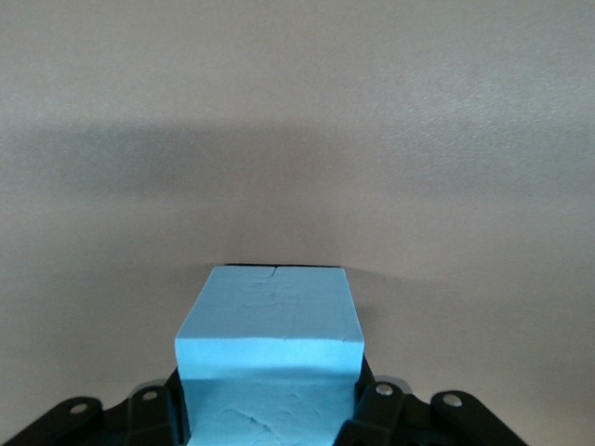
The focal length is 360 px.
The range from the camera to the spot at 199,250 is 17 cm.
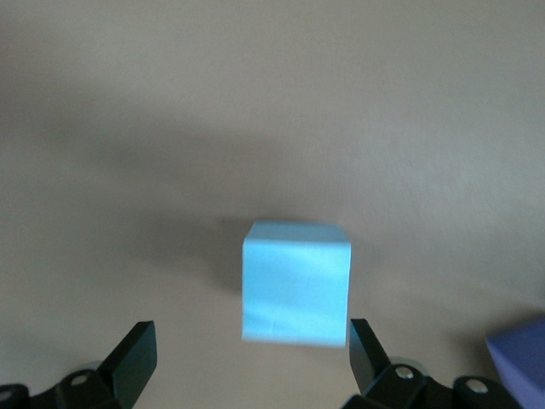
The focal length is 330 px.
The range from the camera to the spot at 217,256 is 25 cm.
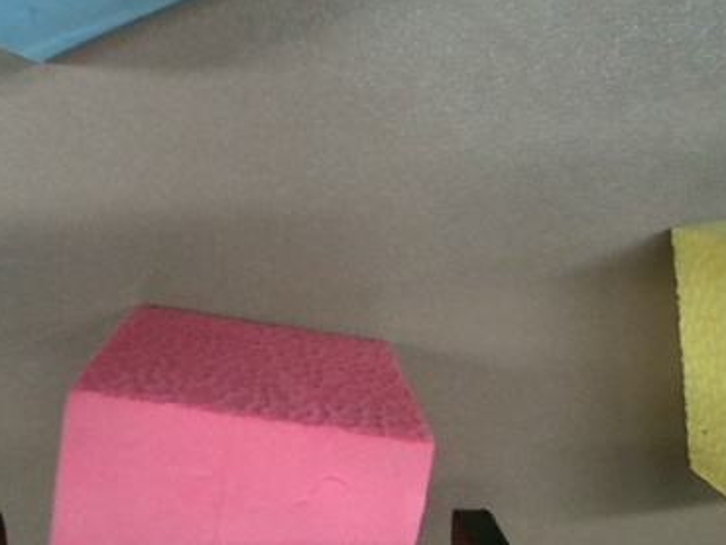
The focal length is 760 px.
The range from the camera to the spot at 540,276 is 18 cm.
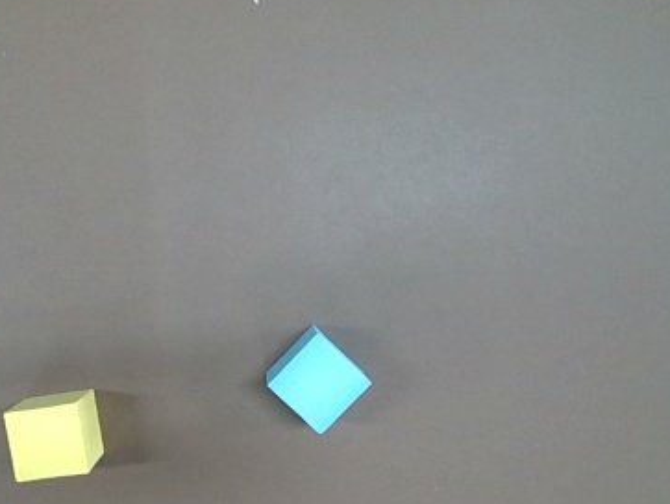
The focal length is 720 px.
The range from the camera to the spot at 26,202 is 61 cm.
